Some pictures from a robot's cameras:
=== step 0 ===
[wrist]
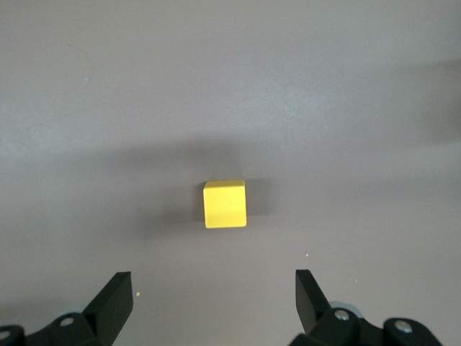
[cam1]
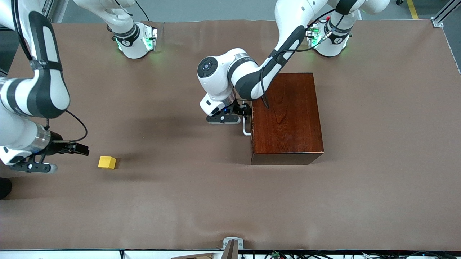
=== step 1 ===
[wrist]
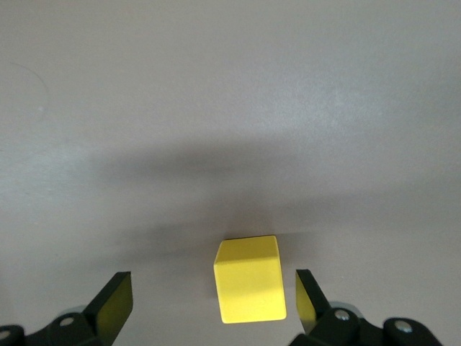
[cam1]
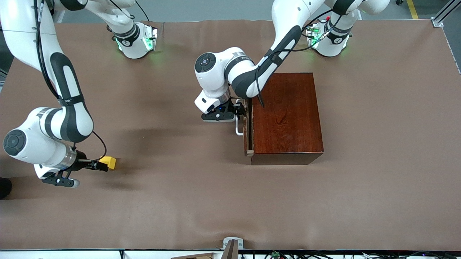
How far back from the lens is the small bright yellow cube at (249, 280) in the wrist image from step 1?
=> 206 millimetres
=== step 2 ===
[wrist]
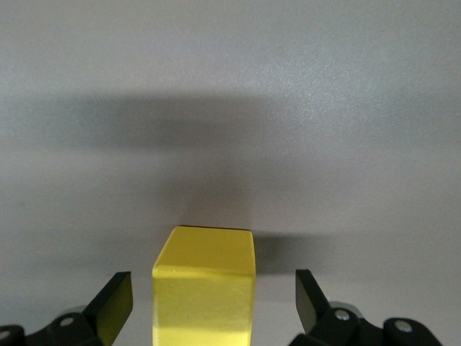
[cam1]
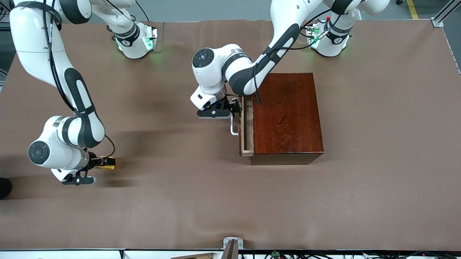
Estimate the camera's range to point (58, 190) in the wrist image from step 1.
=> 259 millimetres
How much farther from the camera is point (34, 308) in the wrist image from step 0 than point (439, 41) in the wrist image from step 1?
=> 189 millimetres
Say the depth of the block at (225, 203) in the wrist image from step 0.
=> 329 millimetres
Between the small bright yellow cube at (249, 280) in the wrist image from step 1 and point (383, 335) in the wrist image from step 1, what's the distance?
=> 117 millimetres
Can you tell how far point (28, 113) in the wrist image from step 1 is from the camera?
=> 253 millimetres
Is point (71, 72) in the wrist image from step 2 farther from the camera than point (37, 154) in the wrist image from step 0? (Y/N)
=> N
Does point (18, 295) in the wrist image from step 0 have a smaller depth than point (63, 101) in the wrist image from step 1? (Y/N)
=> N
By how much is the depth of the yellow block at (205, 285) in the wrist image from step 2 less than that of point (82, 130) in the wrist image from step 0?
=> 234 millimetres
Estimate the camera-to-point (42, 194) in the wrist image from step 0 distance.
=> 378 millimetres
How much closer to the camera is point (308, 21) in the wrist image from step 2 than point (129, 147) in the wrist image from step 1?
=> 103 millimetres
